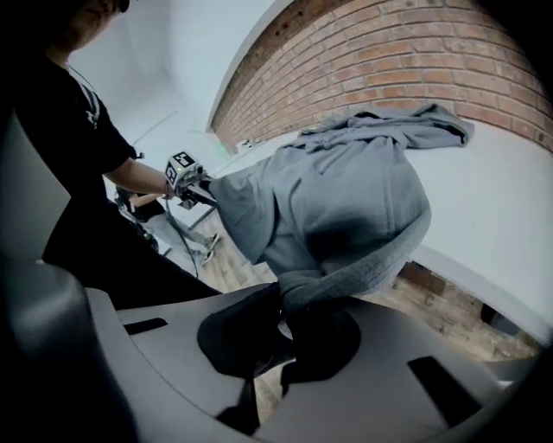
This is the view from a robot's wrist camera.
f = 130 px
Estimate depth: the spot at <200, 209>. The spot at <200, 209> sits about 254.1 cm away.
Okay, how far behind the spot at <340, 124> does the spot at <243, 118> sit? Estimated 85.0 cm.
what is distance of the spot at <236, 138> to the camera I'd say 163.7 cm.
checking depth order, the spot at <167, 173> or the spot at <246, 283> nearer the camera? Pretty sure it's the spot at <167, 173>.
